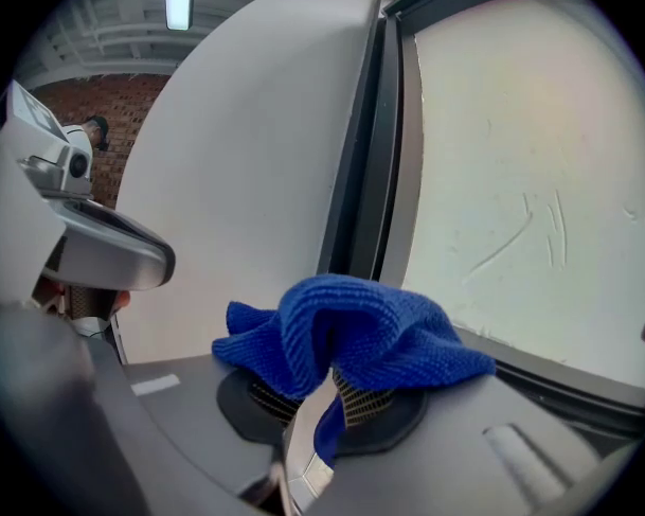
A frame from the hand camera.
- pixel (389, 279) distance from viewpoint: 19.6 cm
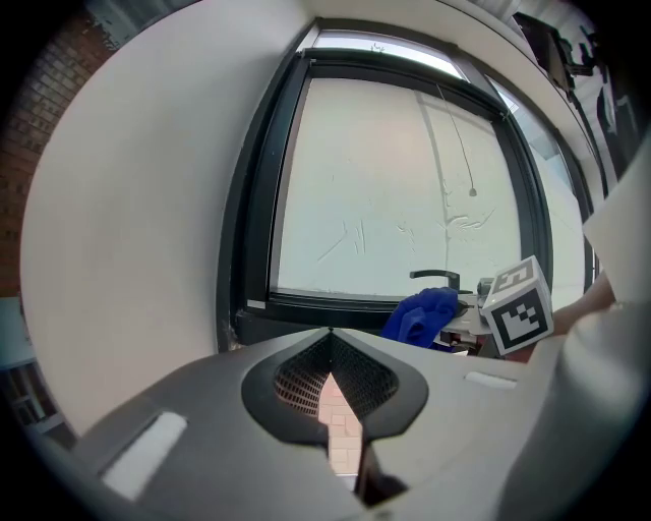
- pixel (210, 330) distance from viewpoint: 23.1 cm
